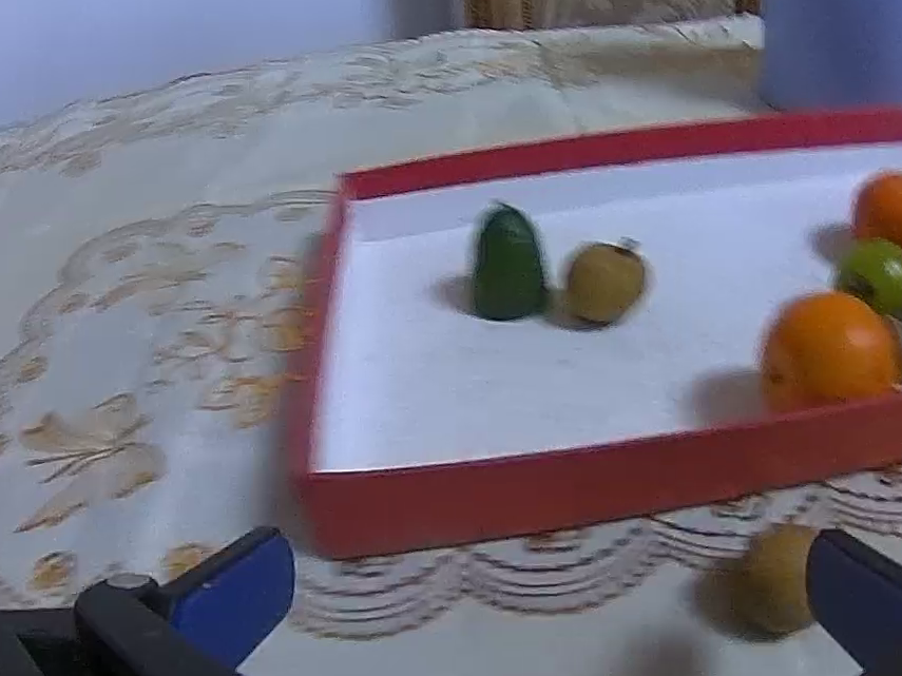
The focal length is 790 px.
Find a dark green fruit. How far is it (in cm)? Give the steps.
Location: (506, 278)
Edge pixels: (504, 204), (511, 319)
Size in pixels = √((511 - 504)² + (319 - 204)²) = 115 px
Actual size ≈ 4.2 cm
Depth = focal length × actual size / size in pixels = 790 × 4.2 / 115 = 28.9 cm
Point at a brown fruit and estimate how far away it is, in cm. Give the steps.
Location: (606, 278)
Edge pixels: (565, 283), (647, 283)
Size in pixels = 647 - 565 = 82 px
Actual size ≈ 2.8 cm
Depth = focal length × actual size / size in pixels = 790 × 2.8 / 82 = 27.0 cm
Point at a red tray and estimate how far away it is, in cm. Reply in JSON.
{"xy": [418, 440], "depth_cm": 24.2}
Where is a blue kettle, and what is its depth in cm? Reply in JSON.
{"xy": [881, 6], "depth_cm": 37.8}
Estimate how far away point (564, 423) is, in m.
0.244
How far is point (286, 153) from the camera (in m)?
0.451
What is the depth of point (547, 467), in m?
0.192
